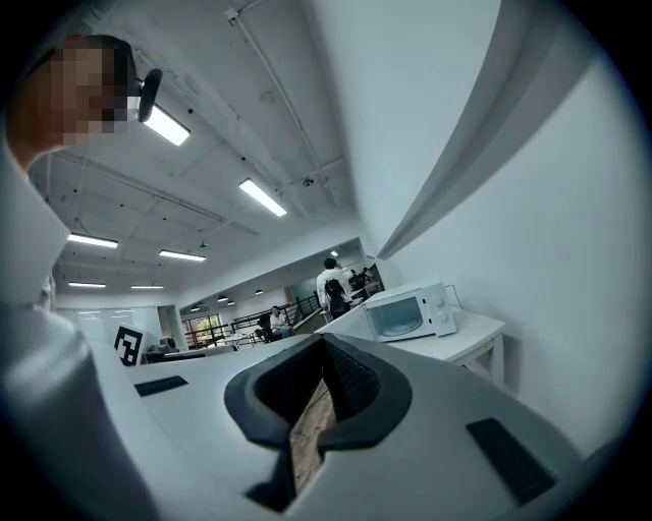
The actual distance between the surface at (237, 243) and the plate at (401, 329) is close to 5.09 m.
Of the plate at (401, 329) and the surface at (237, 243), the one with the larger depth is the surface at (237, 243).
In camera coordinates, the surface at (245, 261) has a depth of 4.44 m.
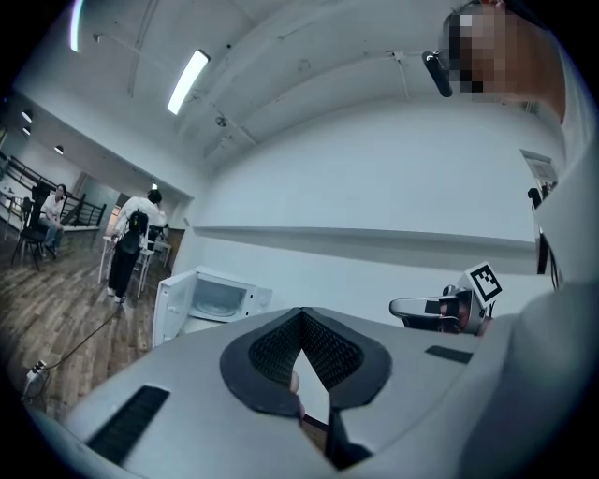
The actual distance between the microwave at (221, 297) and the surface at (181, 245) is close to 3.05 m.
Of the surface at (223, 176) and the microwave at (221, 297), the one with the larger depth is the surface at (223, 176).
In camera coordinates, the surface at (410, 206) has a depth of 0.66 m.
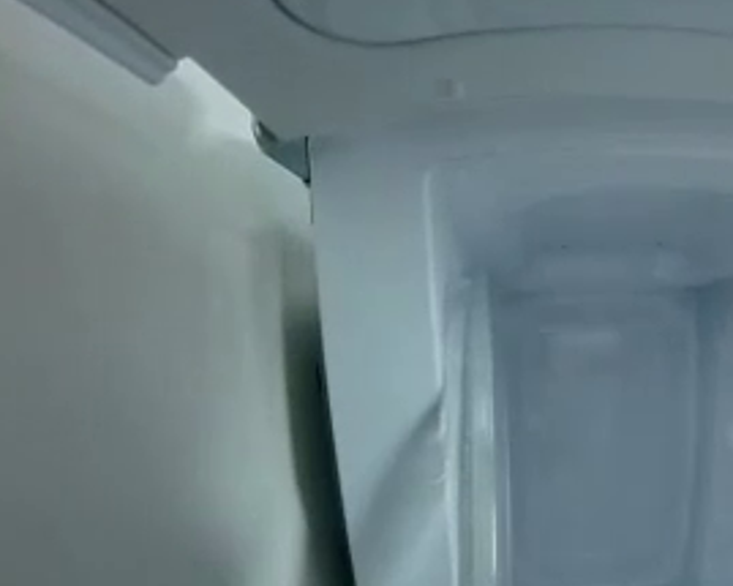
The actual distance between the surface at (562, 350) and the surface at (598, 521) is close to 0.14 m.
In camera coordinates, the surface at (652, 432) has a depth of 0.23 m.
